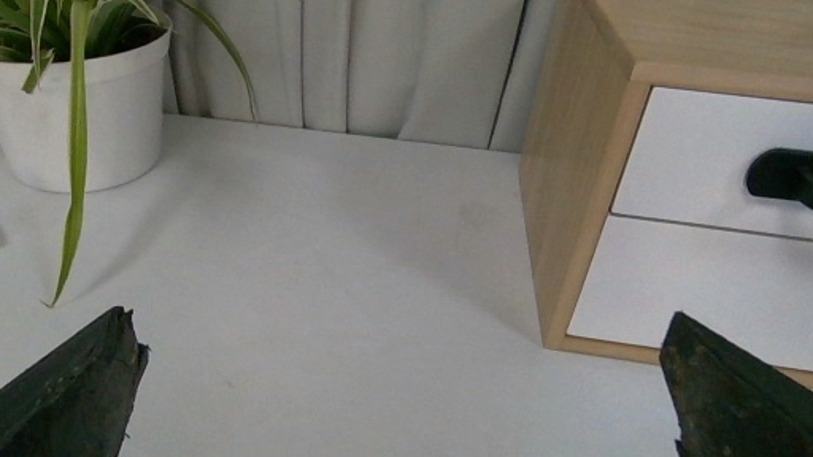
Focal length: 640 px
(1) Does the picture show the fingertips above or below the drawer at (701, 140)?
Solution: below
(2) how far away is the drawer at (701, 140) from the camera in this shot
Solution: about 13.3 inches
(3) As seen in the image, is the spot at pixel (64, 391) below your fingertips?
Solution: yes
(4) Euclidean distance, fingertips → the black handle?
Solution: about 13.0 inches
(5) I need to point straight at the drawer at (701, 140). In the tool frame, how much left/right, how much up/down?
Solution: right by 7.4 inches, then down by 2.7 inches
